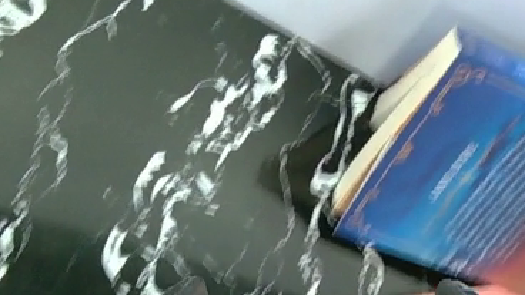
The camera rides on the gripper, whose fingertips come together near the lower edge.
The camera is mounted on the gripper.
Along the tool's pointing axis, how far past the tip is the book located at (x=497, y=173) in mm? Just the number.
168
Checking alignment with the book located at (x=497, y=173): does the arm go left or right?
right
